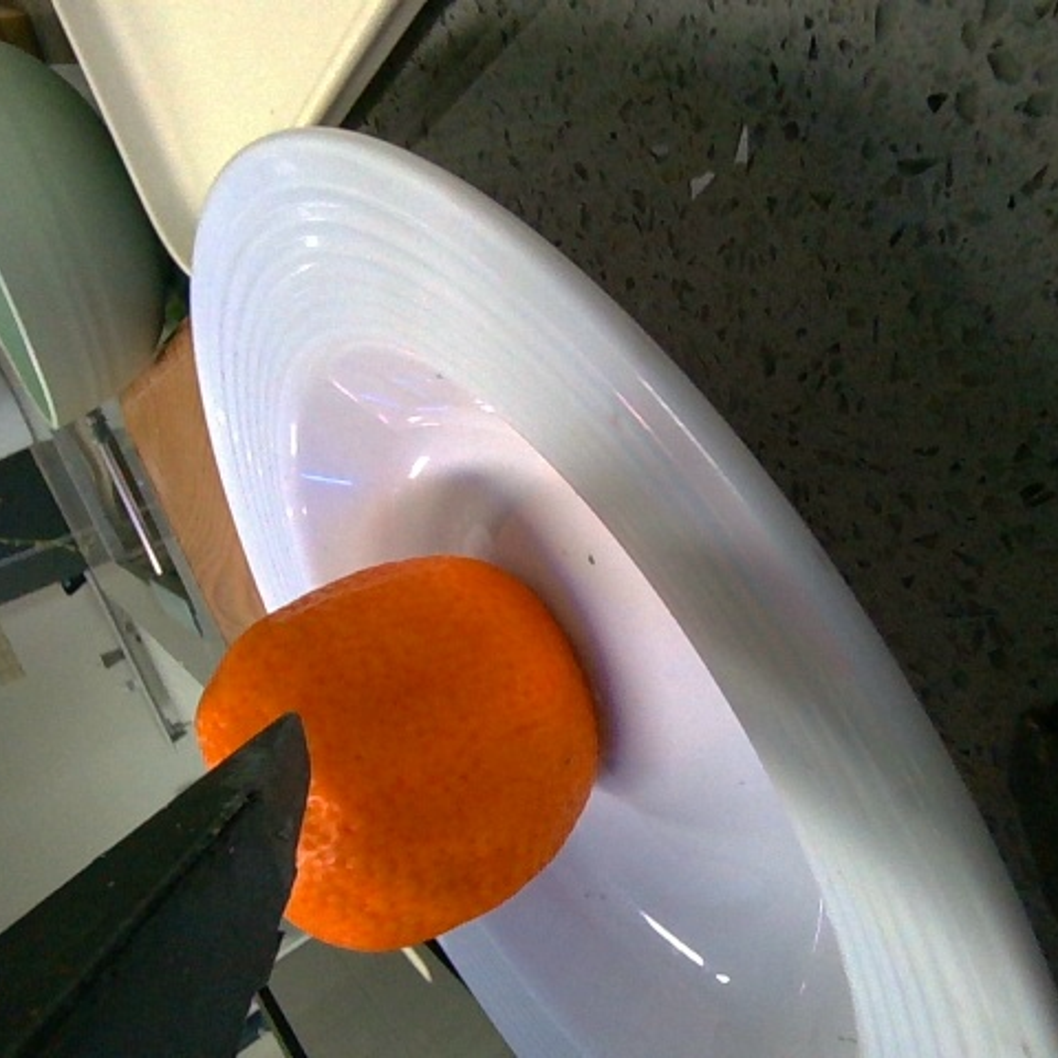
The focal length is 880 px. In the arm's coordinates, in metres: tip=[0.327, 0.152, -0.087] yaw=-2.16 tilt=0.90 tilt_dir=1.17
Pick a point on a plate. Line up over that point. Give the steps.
Plate: pixel (776, 882)
Where the gripper would land: (809, 627)
Gap right in the image ≈ 0.007 m (measured in the arm's xy plane; from this camera angle, the point appears left of the landing spot)
Gap up in the image ≈ -0.050 m
Image right, in the arm's axes = (cos(yaw), sin(yaw)) = (cos(-2.16), sin(-2.16)) = (-0.556, -0.831)
Image up, in the arm's axes = (-sin(yaw), cos(yaw)) = (0.831, -0.556)
Move = gap right × image right + gap up × image up = 0.007 × (-0.556, -0.831) + (-0.050) × (0.831, -0.556) = (-0.045, 0.022) m
Goal = tip + move = (0.327, 0.152) + (-0.045, 0.022) = (0.282, 0.174) m
Distance to move = √((-0.045)² + 0.022²) = 0.050 m
Lined up to begin with (within 0.02 m)? 0.050 ≥ 0.02, so no
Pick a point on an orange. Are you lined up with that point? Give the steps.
Orange: pixel (433, 682)
Where the gripper would land: (809, 627)
Gap right in the image ≈ -0.045 m
Gap up in the image ≈ -0.028 m
Image right, in the arm's axes = (cos(yaw), sin(yaw)) = (cos(-2.16), sin(-2.16)) = (-0.556, -0.831)
Image up, in the arm's axes = (-sin(yaw), cos(yaw)) = (0.831, -0.556)
Move = gap right × image right + gap up × image up = -0.045 × (-0.556, -0.831) + (-0.028) × (0.831, -0.556) = (0.002, 0.053) m
Goal = tip + move = (0.327, 0.152) + (0.002, 0.053) = (0.329, 0.205) m
Distance to move = √(0.002² + 0.053²) = 0.053 m
Lined up (within 0.02 m)? 0.053 ≥ 0.02, so no
